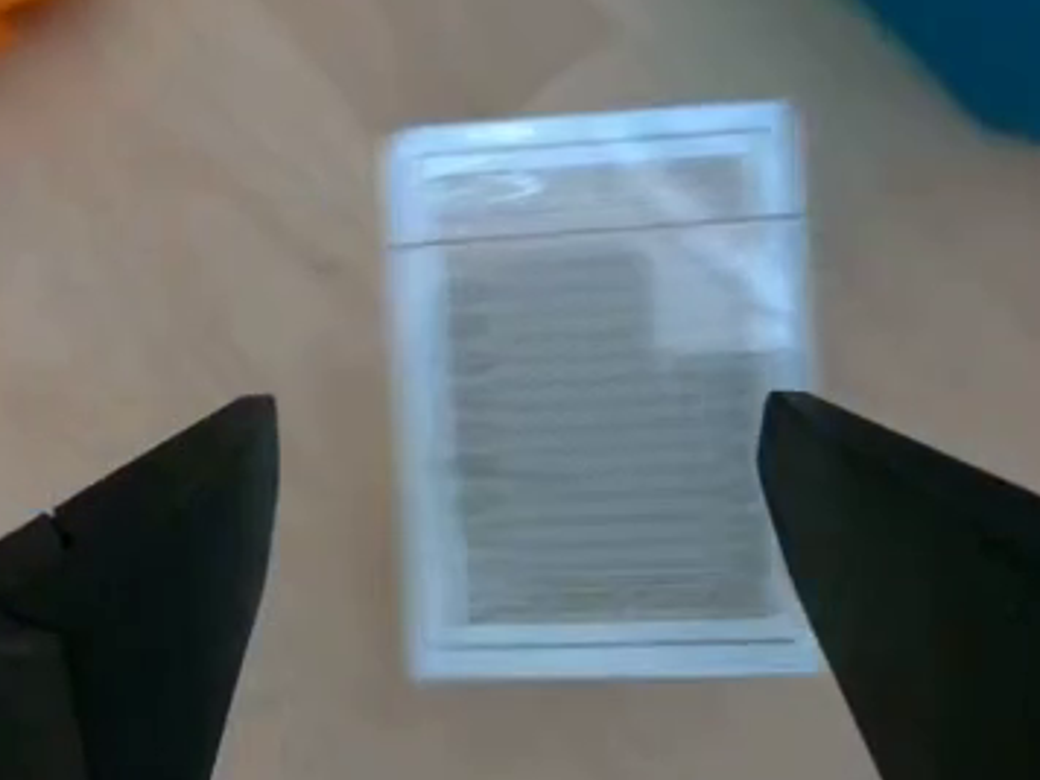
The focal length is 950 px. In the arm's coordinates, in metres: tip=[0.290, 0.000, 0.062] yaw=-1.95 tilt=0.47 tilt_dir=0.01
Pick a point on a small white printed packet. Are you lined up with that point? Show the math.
Small white printed packet: pixel (597, 395)
Going straight down, the gripper lands at: (549, 396)
Offset right in the picture: about 0.009 m
Offset up in the picture: about 0.000 m
Picture right, in the arm's axes = (cos(yaw), sin(yaw)) = (cos(-1.95), sin(-1.95)) = (-0.370, -0.929)
Picture up, in the arm's axes = (-sin(yaw), cos(yaw)) = (0.929, -0.370)
Move = offset right * picture right + offset up * picture up = 0.009 * (-0.370, -0.929) + 0.000 * (0.929, -0.370) = (-0.003, -0.008) m
New position = tip + move = (0.290, 0.000) + (-0.003, -0.008) = (0.287, -0.008) m
Length of the move = sqrt((-0.003)^2 + (-0.008)^2) = 0.009 m
Lined up (within 0.02 m)? 0.009 < 0.02, so yes
